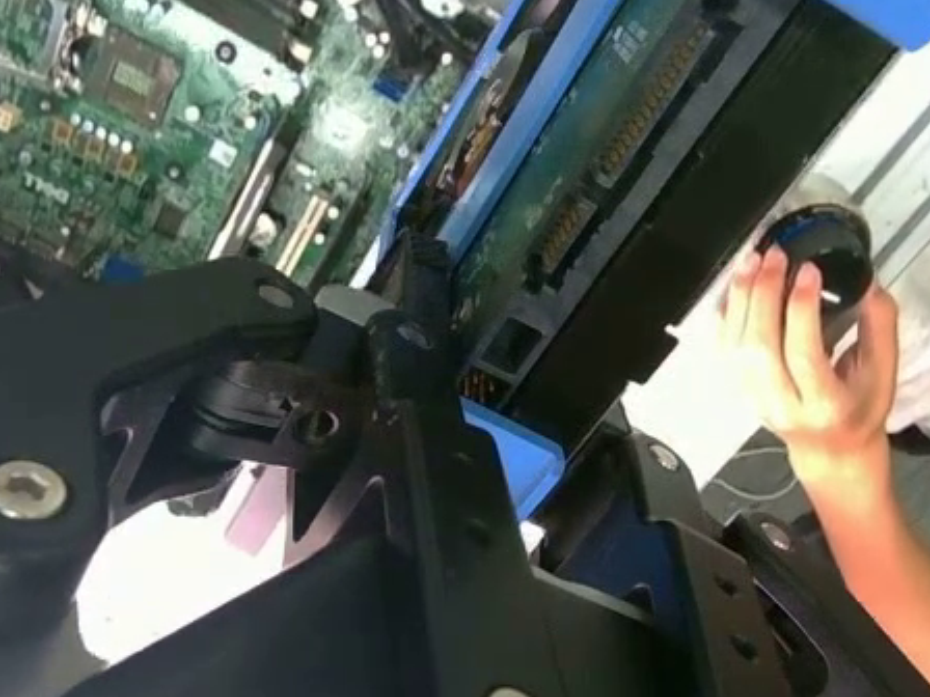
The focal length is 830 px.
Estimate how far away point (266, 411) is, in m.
0.105
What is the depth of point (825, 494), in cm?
55.3
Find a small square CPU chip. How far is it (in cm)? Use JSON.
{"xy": [135, 77], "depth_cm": 43.1}
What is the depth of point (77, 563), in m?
0.065
